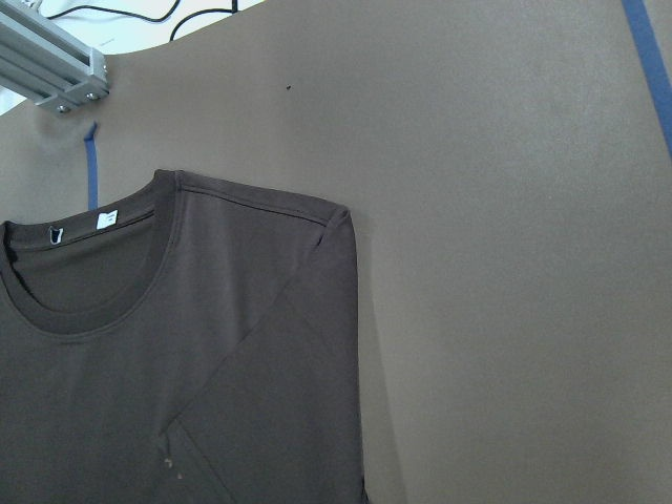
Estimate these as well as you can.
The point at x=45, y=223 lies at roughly 41.2cm from the camera.
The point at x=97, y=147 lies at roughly 40.8cm from the camera.
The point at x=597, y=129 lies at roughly 26.8cm from the camera.
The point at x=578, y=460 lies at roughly 24.5cm from the camera.
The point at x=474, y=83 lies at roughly 29.9cm from the camera.
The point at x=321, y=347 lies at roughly 30.3cm from the camera.
